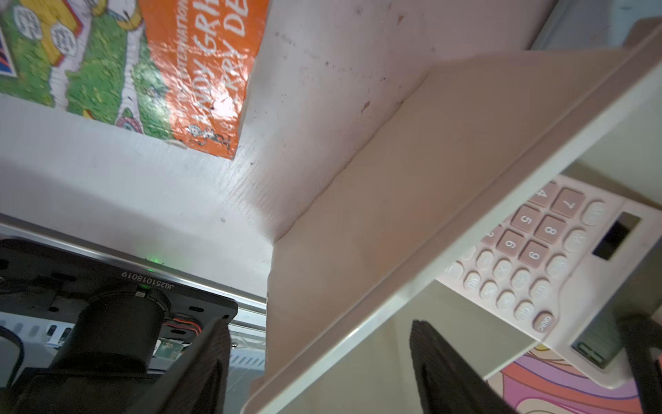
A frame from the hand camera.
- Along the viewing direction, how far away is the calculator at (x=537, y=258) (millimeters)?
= 197
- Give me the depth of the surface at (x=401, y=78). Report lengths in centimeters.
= 20.1
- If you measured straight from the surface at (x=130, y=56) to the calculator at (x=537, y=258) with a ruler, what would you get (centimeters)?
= 30.4
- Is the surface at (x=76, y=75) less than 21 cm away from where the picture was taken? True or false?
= true
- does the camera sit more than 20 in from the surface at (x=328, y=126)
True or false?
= false
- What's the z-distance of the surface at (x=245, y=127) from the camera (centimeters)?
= 18.5
